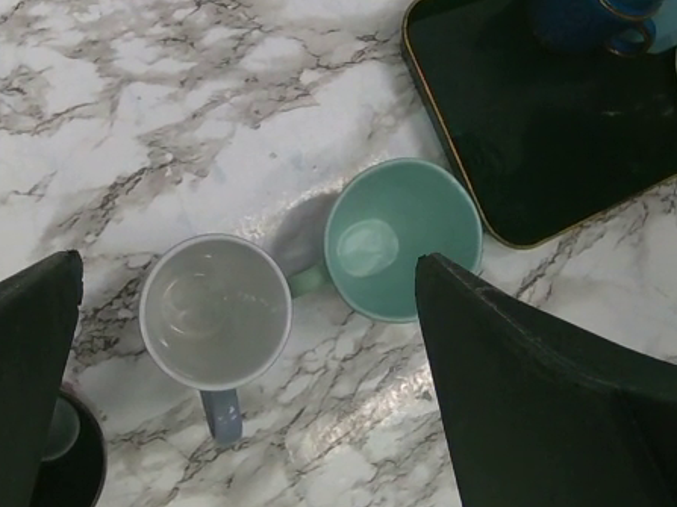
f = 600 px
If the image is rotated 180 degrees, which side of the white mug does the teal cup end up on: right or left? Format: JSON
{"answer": "left"}
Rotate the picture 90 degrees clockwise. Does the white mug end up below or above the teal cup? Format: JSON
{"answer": "above"}
